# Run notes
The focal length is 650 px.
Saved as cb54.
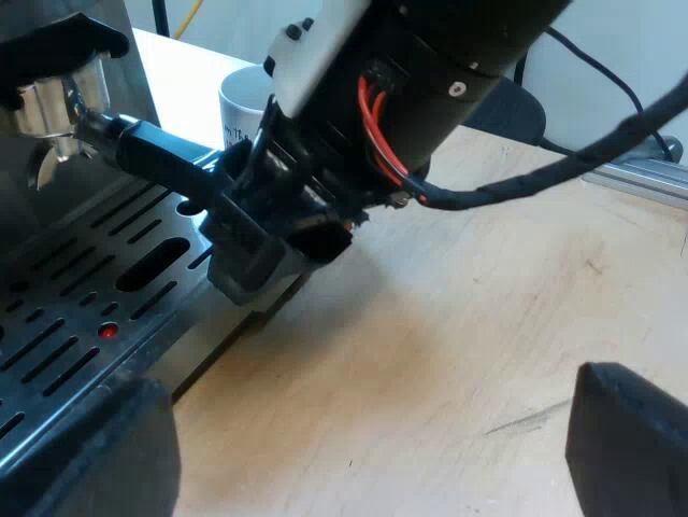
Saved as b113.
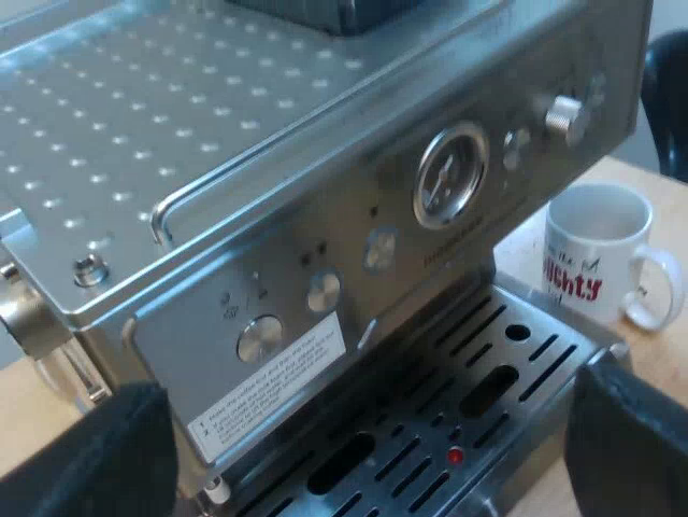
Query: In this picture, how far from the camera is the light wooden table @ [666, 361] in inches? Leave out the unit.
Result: 21
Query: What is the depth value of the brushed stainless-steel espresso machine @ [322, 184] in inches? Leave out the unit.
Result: 9
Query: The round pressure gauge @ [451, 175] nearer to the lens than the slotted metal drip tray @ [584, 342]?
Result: Yes.
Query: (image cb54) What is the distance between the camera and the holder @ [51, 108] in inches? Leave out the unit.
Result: 12
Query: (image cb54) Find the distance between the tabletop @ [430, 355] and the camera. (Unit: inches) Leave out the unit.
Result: 17
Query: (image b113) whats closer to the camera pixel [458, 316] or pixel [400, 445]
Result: pixel [400, 445]
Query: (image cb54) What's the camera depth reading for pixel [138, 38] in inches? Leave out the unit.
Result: 31
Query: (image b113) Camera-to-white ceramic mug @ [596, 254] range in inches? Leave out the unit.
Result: 20
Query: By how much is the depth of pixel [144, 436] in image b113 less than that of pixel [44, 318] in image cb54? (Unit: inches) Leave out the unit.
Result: 10
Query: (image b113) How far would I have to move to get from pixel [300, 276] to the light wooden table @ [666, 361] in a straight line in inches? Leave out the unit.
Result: 16
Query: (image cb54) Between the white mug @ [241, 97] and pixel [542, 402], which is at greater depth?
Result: white mug @ [241, 97]
